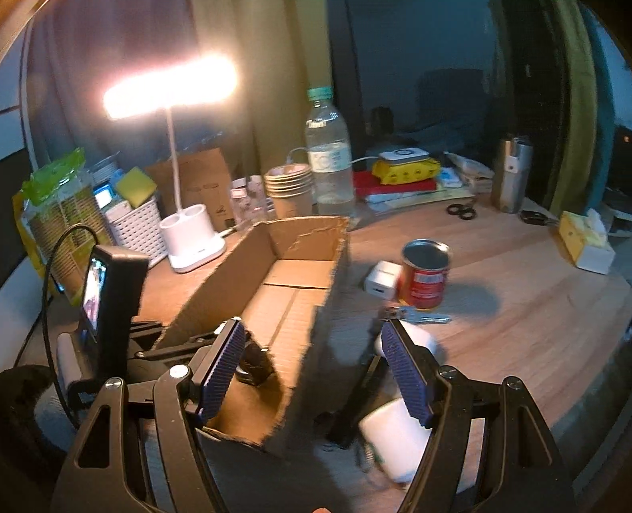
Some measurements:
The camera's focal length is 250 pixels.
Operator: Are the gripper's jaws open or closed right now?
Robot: Open
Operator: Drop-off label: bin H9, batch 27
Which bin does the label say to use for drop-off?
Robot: The label says to use bin H9.
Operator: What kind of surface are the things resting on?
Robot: A wooden desk or table
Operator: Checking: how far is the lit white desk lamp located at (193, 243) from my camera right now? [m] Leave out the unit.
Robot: 0.397
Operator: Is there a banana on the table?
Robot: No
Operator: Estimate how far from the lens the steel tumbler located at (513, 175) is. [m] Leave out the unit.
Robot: 0.332
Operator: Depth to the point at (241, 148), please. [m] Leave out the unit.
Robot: 0.485
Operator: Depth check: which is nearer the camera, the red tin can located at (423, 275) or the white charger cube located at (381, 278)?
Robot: red tin can
